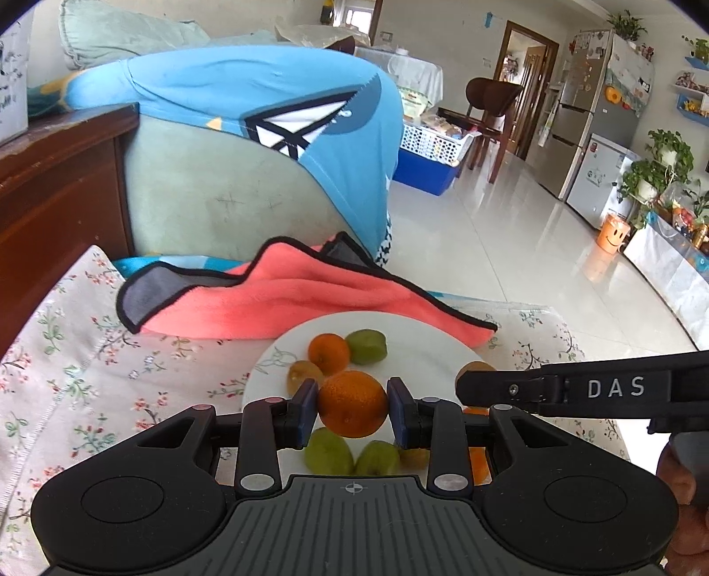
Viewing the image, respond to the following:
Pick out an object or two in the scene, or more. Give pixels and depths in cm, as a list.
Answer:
- bright blue blanket (248, 89): 25.4 cm
- glossy orange mandarin (352, 403): 12.7 cm

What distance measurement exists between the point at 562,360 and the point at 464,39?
4634 mm

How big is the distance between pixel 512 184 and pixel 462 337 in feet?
8.705

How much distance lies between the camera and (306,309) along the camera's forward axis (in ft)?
0.948

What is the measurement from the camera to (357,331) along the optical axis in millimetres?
263

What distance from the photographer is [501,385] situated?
0.134m

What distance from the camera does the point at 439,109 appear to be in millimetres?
2298

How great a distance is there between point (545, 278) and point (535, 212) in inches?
38.85

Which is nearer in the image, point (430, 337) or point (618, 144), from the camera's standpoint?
point (430, 337)

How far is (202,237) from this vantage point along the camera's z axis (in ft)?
1.173

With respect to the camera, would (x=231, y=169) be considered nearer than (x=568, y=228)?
Yes

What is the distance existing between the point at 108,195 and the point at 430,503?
400 mm

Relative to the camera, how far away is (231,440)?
0.297ft

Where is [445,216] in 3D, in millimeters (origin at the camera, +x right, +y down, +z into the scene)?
(426, -430, 1483)

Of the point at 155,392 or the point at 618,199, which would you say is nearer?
the point at 155,392

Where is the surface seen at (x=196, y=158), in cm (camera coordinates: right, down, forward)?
(-17.0, -15.8, 29.9)

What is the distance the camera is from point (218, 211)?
338 millimetres

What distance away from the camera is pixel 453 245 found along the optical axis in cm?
125.3
